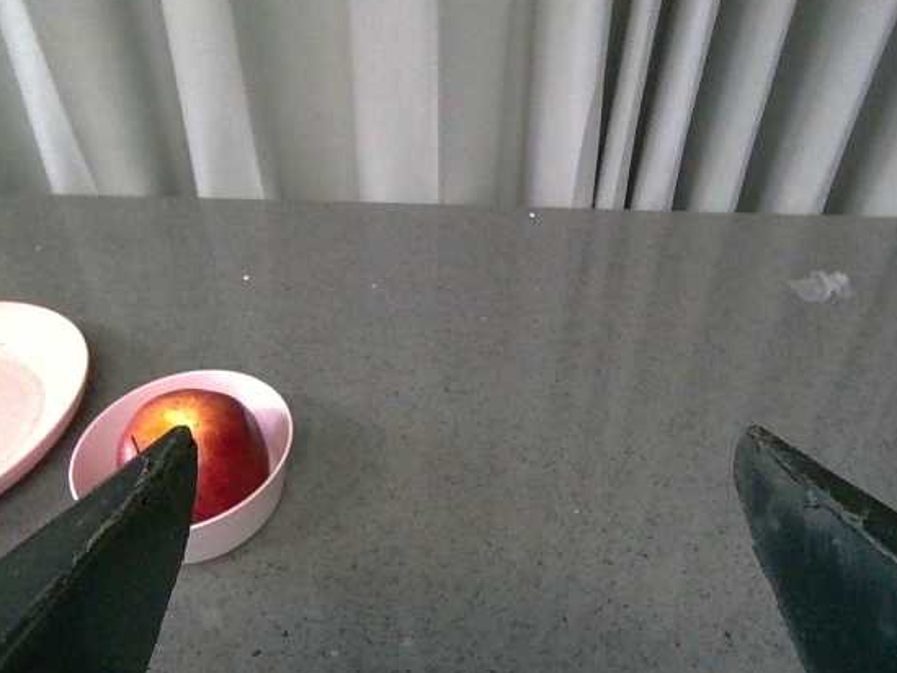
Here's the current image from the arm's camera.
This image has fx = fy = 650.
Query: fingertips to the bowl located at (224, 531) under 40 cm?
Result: yes
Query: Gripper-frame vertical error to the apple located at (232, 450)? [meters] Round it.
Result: down 0.17
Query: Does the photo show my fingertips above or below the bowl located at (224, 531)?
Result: above
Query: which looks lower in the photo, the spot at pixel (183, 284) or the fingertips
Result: the fingertips
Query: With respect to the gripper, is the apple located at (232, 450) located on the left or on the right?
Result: left
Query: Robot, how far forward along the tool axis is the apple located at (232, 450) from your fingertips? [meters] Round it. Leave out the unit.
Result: 0.18
